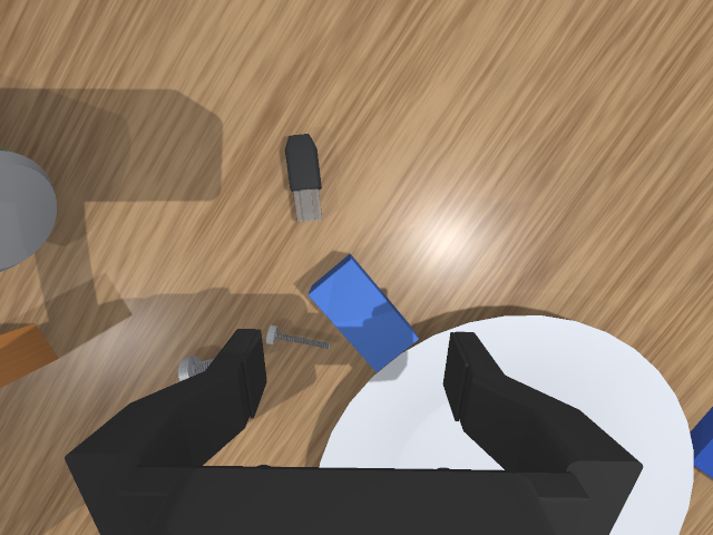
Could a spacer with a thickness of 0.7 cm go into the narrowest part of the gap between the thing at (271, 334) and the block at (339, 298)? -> Yes.
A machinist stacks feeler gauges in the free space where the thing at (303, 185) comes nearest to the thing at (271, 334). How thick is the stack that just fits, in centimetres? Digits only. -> 5.5
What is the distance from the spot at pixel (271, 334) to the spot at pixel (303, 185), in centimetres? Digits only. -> 7.6
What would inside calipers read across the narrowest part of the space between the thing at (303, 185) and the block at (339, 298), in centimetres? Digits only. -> 2.2
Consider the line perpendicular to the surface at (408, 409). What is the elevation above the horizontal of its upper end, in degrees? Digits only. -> 71
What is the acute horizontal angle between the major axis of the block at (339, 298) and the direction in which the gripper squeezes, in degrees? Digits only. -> 50
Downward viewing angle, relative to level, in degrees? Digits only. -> 81
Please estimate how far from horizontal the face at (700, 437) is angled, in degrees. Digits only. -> 90
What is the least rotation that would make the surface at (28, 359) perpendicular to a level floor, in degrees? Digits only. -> 0
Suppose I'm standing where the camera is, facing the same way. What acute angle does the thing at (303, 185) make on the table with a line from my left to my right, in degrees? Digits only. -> 84
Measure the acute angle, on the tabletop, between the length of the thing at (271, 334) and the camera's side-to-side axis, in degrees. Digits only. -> 13
